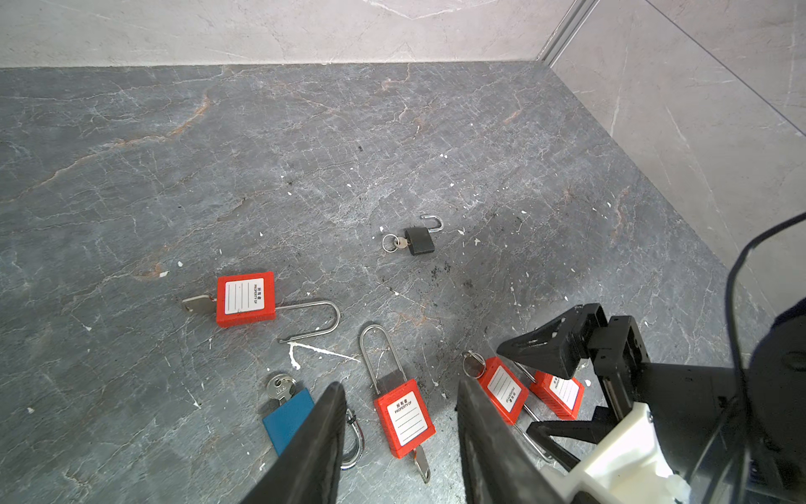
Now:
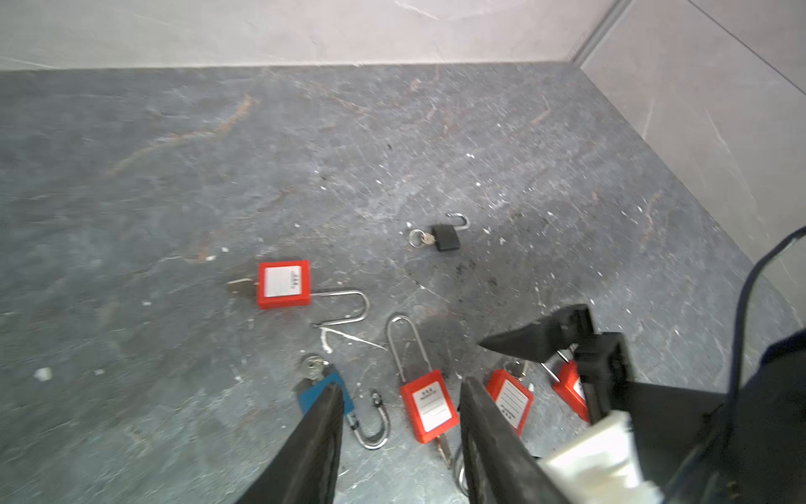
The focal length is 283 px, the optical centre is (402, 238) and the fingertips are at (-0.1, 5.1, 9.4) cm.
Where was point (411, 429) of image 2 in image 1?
[386, 443]
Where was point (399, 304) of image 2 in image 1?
[372, 313]
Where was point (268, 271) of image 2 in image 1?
[228, 285]
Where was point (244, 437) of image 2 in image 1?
[203, 469]
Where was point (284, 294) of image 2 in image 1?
[246, 309]
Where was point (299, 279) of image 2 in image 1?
[262, 292]
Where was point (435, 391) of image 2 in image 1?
[410, 402]
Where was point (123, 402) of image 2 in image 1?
[60, 442]
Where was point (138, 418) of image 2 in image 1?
[78, 459]
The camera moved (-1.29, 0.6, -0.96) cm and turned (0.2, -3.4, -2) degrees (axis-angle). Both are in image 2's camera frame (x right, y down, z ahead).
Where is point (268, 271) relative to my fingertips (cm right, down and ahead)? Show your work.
Same point in image 1: (228, 285)
Lens distortion: small
Corrected for the turn = (228, 285) rotated by (-0.2, 3.4, 2) degrees = (249, 279)
Disparity in x = 249 - 268 = -19 px
Pixels from centre = 249 - 402 = -153 px
Depth = (focal length * move right - pixels from centre * move ahead) / disparity = (283 * (-1.29) - (-153) * (-0.96)) / (-19) = (-365.07 - 146.88) / (-19) = -511.95 / (-19) = 26.9 cm
Right of the camera ≈ -12.7 cm
Down from the camera ≈ 2.9 cm
From the fingertips = (right, down, depth) - fingertips = (-12.7, 2.9, 26.9) - (-0.1, 5.1, 9.4) = (-12.6, -2.2, 17.5) cm
Is that point where the fingertips would close? no
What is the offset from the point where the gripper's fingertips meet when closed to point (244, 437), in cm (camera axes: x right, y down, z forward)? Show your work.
Same point in image 1: (203, 469)
Lens distortion: small
Corrected for the turn = (203, 469) rotated by (-0.2, 3.4, 2) degrees = (219, 455)
Disparity in x = 219 - 244 = -25 px
Pixels from centre = 219 - 402 = -183 px
Depth = (focal length * move right - pixels from centre * move ahead) / disparity = (283 * (-1.29) - (-183) * (-0.96)) / (-25) = (-365.07 - 175.68) / (-25) = -540.75 / (-25) = 21.6 cm
Right of the camera ≈ -12.1 cm
Down from the camera ≈ 14.3 cm
From the fingertips = (right, down, depth) - fingertips = (-12.1, 14.3, 21.6) - (-0.1, 5.1, 9.4) = (-12.0, 9.2, 12.2) cm
Is that point where the fingertips would close? no
